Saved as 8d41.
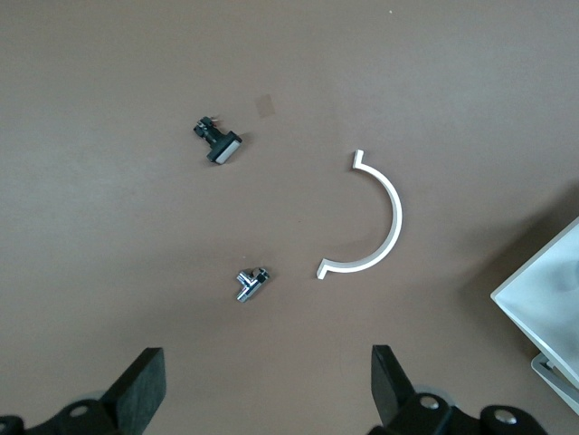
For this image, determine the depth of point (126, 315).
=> Roughly 55.6 centimetres from the viewpoint.
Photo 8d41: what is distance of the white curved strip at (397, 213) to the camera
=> 51.0 centimetres from the camera.
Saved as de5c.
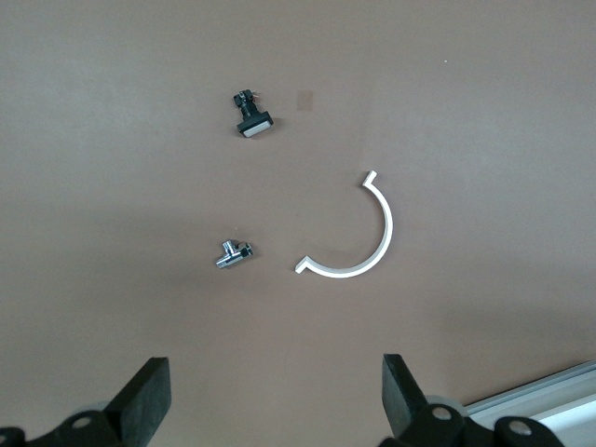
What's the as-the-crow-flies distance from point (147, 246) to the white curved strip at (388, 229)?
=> Just about 38.9 centimetres.
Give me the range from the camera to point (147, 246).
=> Roughly 58.9 centimetres from the viewpoint.
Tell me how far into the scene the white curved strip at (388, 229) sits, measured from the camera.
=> 56.0 centimetres.
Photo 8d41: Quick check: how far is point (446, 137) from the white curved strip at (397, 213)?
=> Straight line: 13.0 centimetres.
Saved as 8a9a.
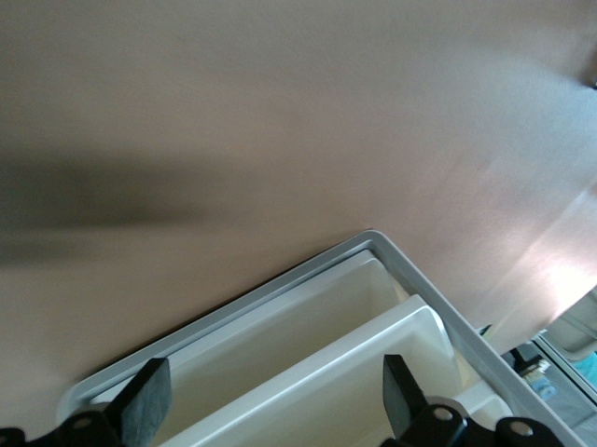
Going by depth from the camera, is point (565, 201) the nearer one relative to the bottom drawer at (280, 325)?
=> No.
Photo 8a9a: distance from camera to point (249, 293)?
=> About 30.5 centimetres from the camera.
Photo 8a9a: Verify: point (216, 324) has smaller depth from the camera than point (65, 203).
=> No.
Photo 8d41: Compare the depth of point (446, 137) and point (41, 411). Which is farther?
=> Point (41, 411) lies farther out.
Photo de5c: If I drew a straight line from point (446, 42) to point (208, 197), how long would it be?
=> About 42.9 centimetres.
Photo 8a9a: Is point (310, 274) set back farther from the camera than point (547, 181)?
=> No.
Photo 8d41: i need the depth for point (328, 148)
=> Approximately 51.0 centimetres.
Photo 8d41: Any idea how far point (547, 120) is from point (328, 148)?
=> 31.4 centimetres
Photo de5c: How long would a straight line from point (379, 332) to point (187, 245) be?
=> approx 34.6 centimetres
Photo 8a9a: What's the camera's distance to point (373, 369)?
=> Estimated at 28.5 centimetres.
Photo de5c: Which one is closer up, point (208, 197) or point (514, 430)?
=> Looks like point (514, 430).
